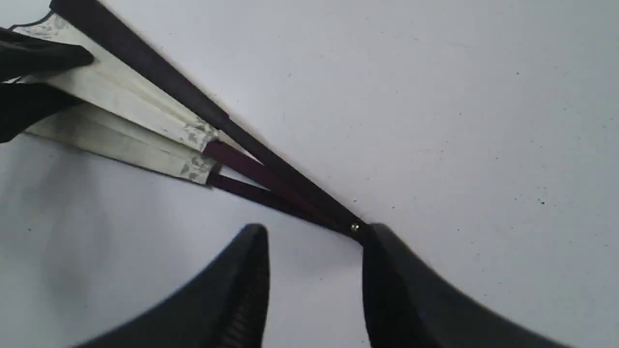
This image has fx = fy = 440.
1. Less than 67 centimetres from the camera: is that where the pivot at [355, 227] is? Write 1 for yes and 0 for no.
1
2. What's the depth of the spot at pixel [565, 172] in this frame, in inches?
10.1 inches
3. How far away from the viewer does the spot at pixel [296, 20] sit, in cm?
32.6 centimetres
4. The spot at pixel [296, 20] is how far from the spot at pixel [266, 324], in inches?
8.3 inches
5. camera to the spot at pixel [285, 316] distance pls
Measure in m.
0.270 metres
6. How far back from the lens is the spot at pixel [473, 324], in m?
0.068 metres
